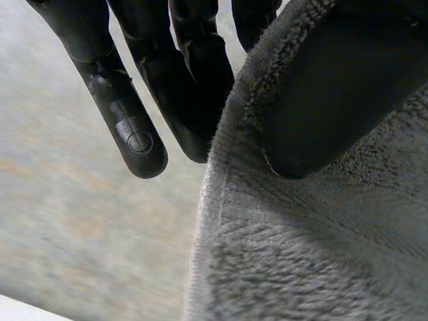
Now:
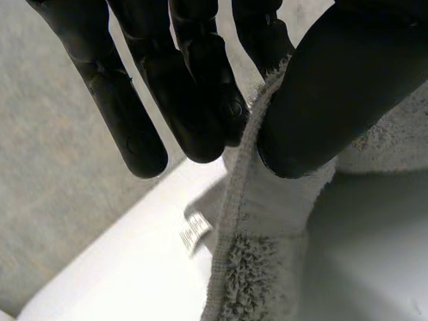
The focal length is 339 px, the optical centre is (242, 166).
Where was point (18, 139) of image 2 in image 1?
[189, 244]
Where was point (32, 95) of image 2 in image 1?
[188, 209]
